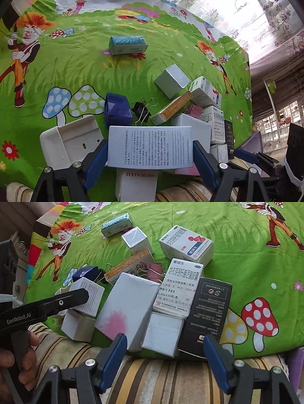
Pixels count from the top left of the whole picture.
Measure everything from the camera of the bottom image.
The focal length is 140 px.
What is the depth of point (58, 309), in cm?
11.7
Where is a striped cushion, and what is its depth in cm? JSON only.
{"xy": [163, 395], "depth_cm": 10.6}
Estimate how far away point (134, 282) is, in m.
0.176
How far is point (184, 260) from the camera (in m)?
0.165
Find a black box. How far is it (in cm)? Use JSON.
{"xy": [207, 312], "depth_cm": 13.8}
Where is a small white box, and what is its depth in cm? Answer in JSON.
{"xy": [162, 335], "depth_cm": 13.5}
